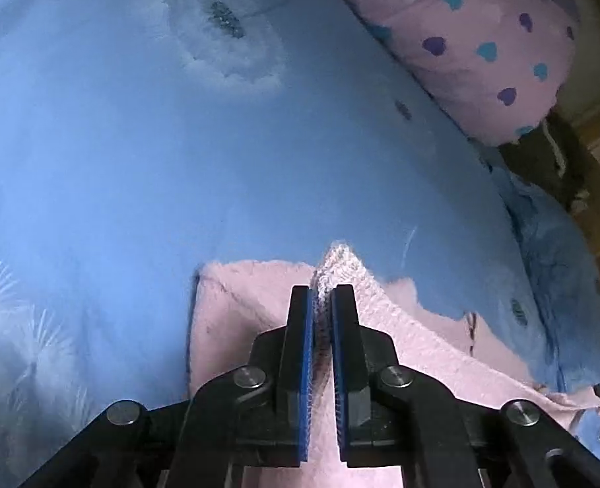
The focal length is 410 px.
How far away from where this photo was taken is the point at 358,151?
0.415m

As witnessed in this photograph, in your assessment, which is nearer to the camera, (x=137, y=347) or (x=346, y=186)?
(x=137, y=347)

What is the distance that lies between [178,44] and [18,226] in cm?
19.4

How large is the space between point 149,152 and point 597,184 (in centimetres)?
140.0

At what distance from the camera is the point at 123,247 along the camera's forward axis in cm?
18.6

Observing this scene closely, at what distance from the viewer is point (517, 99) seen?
683 mm

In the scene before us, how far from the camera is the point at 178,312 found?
19.5cm

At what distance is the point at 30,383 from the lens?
127mm

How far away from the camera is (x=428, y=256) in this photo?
1.391 ft

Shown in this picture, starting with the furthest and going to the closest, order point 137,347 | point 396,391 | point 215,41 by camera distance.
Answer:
point 215,41, point 137,347, point 396,391

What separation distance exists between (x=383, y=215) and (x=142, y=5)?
0.943ft

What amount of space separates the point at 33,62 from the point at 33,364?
0.521ft

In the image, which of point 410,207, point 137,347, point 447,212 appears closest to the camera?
point 137,347

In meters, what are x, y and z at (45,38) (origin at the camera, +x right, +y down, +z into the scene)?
(-0.154, -0.115, 0.185)

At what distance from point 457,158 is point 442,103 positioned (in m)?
0.139

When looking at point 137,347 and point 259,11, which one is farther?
point 259,11

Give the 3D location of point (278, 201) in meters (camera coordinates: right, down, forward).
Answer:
(-0.015, -0.030, 0.288)

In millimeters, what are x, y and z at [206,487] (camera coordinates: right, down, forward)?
(-15, 39, 55)

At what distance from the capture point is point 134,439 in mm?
66

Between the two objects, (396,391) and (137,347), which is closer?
(396,391)

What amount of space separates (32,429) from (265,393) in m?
0.110

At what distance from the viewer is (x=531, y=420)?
2.59 inches

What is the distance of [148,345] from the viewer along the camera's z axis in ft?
0.578
